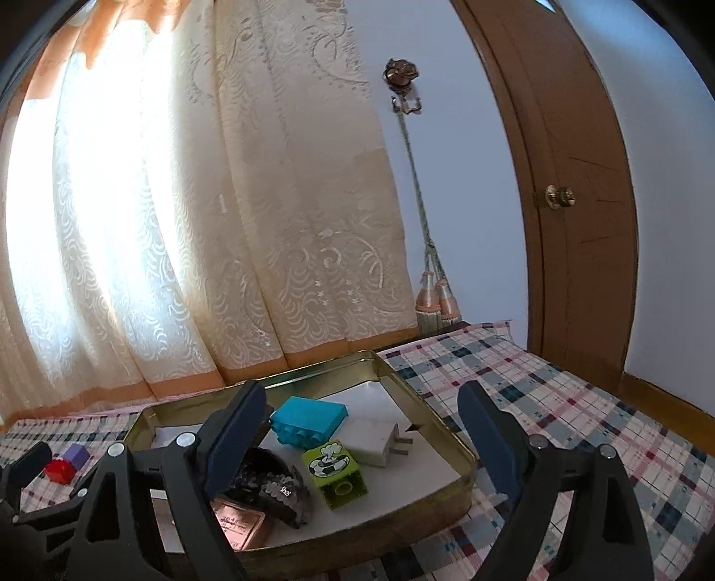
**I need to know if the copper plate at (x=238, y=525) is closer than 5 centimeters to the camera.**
No

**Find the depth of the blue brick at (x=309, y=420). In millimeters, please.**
217 millimeters

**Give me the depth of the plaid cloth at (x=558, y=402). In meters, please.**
0.206 meters

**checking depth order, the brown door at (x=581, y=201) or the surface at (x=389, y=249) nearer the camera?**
The surface at (x=389, y=249)

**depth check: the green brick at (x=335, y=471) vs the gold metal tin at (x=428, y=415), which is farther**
The gold metal tin

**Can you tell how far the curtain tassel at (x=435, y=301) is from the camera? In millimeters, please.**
454 millimeters

